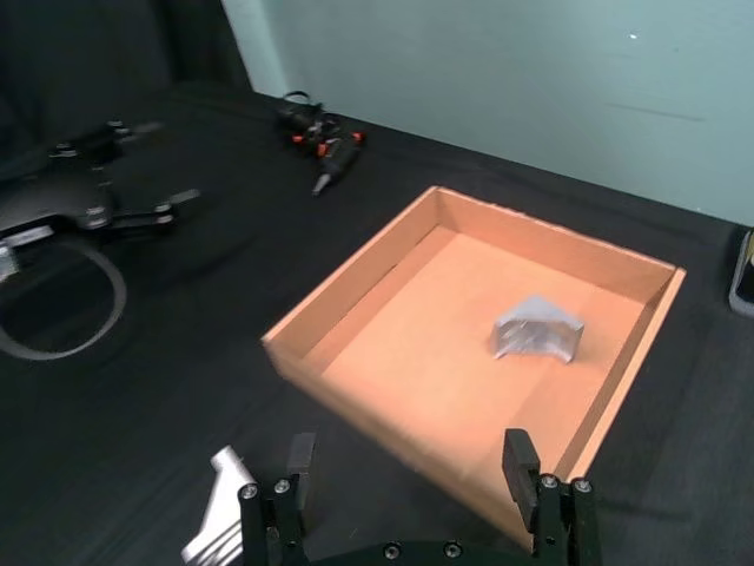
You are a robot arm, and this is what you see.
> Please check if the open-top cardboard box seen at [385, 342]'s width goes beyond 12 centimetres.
Yes.
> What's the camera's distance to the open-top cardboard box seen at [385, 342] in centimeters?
33.8 centimetres.
